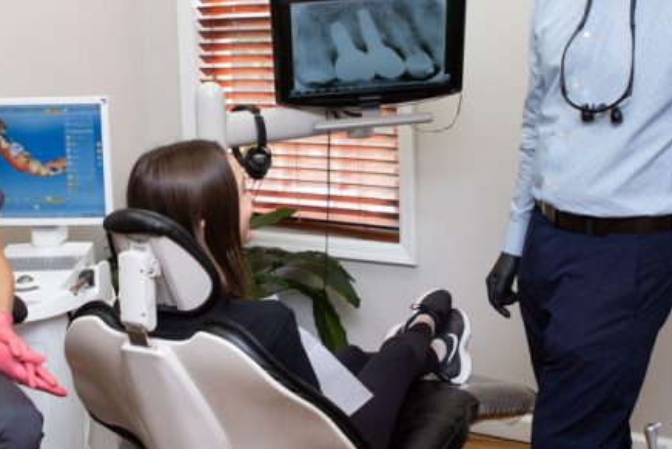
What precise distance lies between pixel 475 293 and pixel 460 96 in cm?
61

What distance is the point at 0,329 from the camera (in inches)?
90.0

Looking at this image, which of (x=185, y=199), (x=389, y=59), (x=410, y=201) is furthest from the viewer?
(x=410, y=201)

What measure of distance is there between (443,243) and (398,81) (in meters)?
0.77

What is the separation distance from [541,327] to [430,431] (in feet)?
1.15

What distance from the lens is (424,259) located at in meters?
3.45

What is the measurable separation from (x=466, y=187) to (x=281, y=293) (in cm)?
69

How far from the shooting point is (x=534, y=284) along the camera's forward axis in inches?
84.8

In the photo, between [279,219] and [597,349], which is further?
[279,219]

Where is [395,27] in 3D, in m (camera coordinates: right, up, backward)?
(0.15, 0.50, -2.74)

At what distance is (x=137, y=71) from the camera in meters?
3.86

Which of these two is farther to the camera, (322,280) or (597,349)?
(322,280)

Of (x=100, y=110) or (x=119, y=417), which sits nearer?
(x=119, y=417)

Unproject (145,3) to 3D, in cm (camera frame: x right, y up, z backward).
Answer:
(-67, 78, -384)

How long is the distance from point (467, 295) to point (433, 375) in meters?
1.24

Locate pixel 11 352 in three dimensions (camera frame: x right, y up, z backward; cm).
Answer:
(-65, -25, -220)

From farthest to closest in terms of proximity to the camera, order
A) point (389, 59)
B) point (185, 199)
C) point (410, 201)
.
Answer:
point (410, 201) → point (389, 59) → point (185, 199)

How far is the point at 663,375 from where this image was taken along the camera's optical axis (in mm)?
3100

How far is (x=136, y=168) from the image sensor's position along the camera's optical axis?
1.81 metres

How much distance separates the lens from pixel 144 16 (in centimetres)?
385

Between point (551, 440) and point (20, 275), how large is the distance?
4.69ft

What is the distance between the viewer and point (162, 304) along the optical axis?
1747mm

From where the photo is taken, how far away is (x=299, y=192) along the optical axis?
3.70 metres
